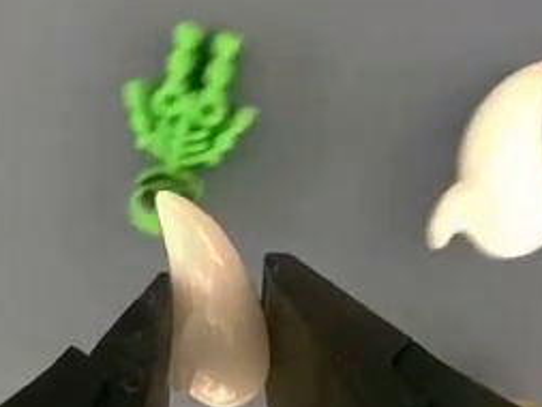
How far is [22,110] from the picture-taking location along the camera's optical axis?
4.63 inches

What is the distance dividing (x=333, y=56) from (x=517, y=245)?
4.1cm

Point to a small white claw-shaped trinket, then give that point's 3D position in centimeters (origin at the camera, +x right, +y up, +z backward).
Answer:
(204,303), at (-0.9, -1.3, -9.4)

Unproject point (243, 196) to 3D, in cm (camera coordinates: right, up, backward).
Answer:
(-0.5, 0.1, -12.3)

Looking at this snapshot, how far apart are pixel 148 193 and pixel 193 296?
0.98 inches

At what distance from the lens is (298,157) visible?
0.402 ft

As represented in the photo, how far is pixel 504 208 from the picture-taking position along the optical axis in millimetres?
116

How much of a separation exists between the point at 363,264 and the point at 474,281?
0.02 m

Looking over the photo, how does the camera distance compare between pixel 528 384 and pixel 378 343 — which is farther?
pixel 528 384

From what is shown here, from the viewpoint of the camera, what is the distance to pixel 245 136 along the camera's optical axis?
0.398 feet

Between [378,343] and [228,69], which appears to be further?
[228,69]

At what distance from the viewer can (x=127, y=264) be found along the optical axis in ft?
0.41

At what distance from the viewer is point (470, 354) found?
5.18 inches

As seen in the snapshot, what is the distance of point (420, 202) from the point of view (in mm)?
125

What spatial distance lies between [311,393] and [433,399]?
14 millimetres

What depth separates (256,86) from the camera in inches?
4.71

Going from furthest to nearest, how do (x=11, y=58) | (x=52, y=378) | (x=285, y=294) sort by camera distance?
(x=11, y=58)
(x=285, y=294)
(x=52, y=378)

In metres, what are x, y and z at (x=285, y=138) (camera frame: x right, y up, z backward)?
(0.002, 0.011, -0.122)
